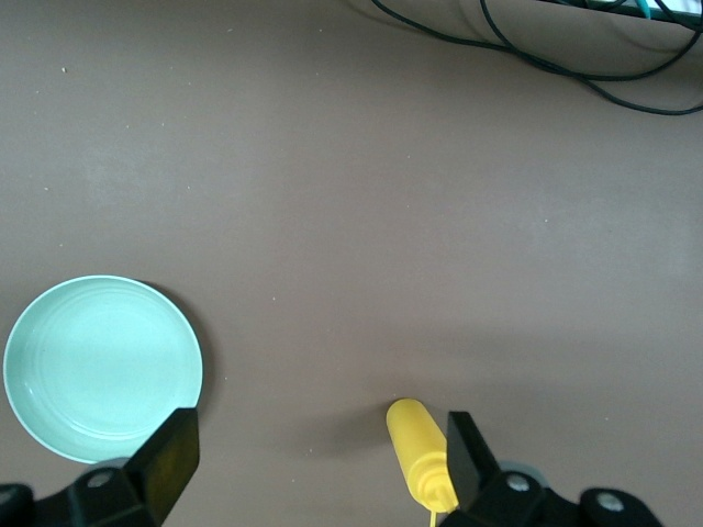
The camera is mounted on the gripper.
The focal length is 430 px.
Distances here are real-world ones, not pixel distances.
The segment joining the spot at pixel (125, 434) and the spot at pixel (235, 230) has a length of 0.252m.
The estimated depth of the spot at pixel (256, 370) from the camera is 0.470m.
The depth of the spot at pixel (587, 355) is 0.491m.
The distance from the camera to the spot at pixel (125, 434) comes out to 0.457m.
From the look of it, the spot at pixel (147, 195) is 0.454m from the camera.
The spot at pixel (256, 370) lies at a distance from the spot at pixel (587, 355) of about 0.380m.
